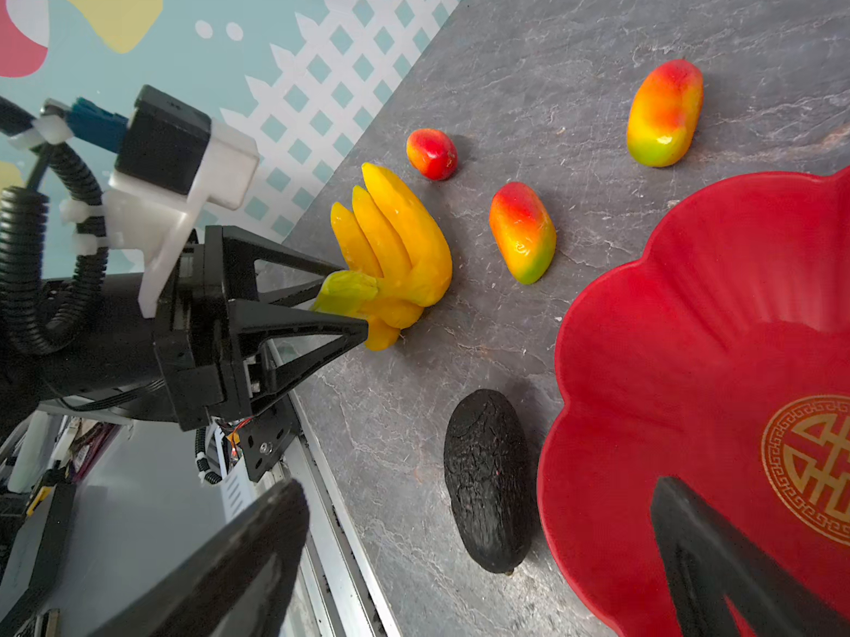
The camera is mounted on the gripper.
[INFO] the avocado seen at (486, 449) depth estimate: 0.210 meters
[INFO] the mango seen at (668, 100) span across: 0.045 meters
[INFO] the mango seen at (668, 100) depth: 0.253 meters
